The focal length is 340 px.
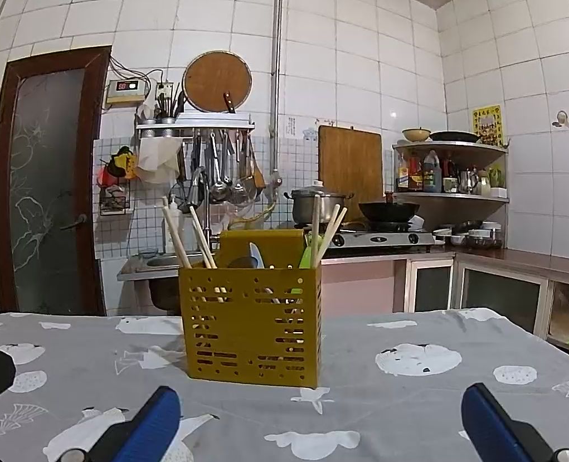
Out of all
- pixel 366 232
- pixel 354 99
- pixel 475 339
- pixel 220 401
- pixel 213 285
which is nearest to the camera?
pixel 220 401

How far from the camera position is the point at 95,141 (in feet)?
4.935

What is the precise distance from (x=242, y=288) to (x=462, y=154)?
6.709 feet

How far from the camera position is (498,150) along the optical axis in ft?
5.813

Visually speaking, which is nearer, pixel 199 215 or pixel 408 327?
pixel 408 327

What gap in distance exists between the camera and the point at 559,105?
1.402 meters

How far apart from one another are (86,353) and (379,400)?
0.398 metres

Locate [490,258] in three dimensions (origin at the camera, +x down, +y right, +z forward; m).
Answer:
(0.099, 0.933, 1.361)

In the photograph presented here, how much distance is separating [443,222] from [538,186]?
0.741m

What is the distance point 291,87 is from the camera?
184.8 centimetres

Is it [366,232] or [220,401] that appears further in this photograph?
[366,232]

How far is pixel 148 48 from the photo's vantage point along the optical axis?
155.8 centimetres

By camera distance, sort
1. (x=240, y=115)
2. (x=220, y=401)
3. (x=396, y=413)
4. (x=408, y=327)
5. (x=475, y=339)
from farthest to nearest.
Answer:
(x=240, y=115)
(x=408, y=327)
(x=475, y=339)
(x=220, y=401)
(x=396, y=413)

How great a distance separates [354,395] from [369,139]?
190.3 centimetres

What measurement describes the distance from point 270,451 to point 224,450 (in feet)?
0.122

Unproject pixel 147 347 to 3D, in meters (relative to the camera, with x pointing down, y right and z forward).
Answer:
(0.158, -0.199, 0.443)

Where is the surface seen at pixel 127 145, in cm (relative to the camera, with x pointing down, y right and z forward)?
(-44.8, -78.0, 155.8)

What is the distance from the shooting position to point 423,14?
2.195 m

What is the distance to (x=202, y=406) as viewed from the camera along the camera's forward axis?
296 mm

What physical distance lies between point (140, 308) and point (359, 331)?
1.003 metres

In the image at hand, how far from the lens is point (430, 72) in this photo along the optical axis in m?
2.219

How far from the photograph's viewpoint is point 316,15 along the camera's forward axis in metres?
1.882

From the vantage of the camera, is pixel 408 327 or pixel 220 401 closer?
pixel 220 401
